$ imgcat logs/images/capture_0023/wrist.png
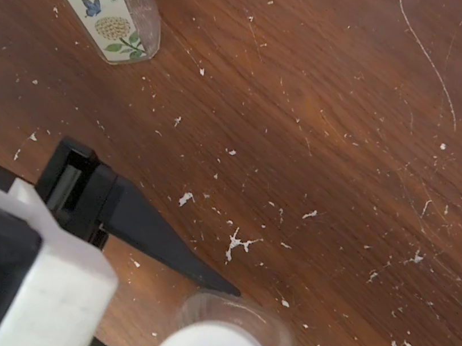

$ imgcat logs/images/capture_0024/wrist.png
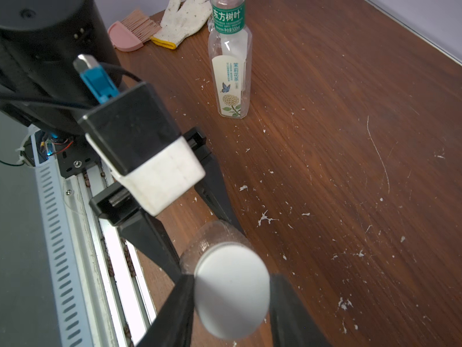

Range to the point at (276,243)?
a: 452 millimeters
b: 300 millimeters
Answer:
b
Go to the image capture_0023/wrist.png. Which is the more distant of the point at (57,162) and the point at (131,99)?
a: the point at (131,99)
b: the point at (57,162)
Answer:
a
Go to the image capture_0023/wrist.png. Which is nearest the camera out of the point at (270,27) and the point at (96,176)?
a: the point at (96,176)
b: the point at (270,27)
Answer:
a
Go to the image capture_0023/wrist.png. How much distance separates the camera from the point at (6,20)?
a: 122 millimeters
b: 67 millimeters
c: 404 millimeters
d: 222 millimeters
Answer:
c
